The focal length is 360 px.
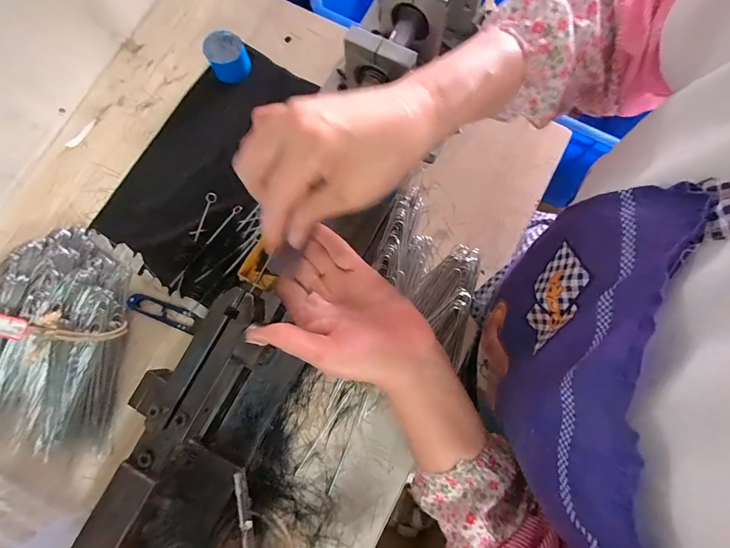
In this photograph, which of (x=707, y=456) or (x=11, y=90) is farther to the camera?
(x=11, y=90)

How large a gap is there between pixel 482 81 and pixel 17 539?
545 millimetres

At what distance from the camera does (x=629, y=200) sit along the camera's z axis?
8.38 inches

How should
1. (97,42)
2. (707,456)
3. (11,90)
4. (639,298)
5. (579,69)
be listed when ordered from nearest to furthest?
(707,456)
(639,298)
(579,69)
(11,90)
(97,42)

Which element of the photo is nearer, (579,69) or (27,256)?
(579,69)

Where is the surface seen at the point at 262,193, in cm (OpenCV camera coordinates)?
(-6.3, -4.9, 22.3)

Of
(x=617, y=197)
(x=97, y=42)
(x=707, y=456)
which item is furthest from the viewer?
(x=97, y=42)

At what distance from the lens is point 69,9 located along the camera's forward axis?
0.443 meters

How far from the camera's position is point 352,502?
0.401m

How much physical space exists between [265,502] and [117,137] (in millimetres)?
490

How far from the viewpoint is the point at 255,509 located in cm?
38.5

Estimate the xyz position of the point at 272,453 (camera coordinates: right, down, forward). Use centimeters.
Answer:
(-10.4, 20.1, 40.5)

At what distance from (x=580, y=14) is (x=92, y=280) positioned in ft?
1.734

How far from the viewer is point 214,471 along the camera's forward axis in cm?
35.8

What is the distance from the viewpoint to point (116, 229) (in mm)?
447

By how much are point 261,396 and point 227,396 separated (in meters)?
0.035

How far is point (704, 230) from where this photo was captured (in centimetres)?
17.2

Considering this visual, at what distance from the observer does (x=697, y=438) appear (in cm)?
14.6

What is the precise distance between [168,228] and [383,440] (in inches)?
14.22

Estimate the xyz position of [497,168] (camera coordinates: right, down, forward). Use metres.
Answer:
(0.164, -0.130, 0.447)

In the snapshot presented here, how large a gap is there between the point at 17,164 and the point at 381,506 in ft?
2.002

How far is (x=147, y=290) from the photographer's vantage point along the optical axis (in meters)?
0.435

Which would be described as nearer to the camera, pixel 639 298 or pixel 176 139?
pixel 639 298
